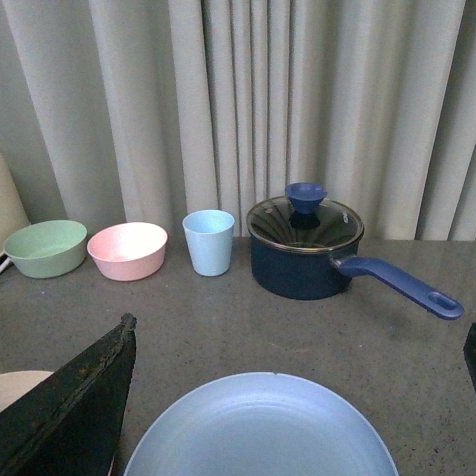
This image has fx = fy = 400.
TCP aim correction toward the pale round shallow plate at (258, 425) = Left by 1 inch, down by 11 inches.
the pale round shallow plate at (258, 425) along-axis offset from the gripper tips = 7 inches.
